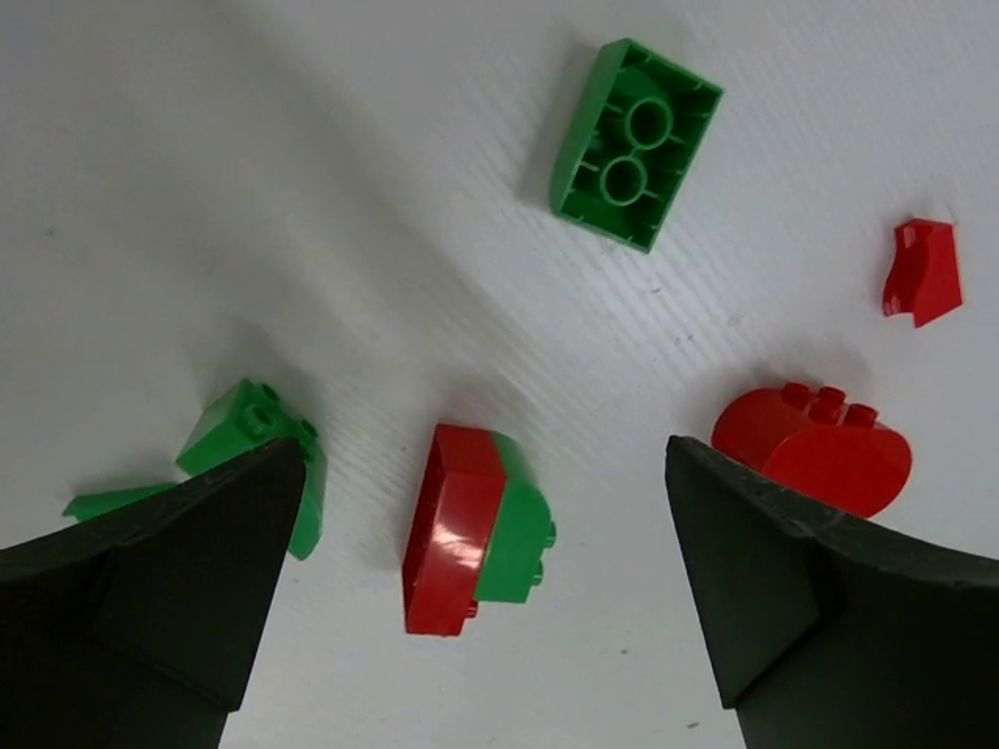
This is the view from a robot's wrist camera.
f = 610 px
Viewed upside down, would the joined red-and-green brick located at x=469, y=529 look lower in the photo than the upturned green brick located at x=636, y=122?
No.
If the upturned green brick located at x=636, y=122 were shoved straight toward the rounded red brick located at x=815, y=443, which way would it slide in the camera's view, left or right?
Right.
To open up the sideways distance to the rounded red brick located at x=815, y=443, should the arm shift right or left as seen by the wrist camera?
Left.
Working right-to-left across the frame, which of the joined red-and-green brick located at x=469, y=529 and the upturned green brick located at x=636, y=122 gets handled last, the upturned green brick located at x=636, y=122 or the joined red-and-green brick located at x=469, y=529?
The joined red-and-green brick.
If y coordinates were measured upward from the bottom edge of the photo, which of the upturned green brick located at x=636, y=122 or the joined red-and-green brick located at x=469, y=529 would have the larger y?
The upturned green brick.
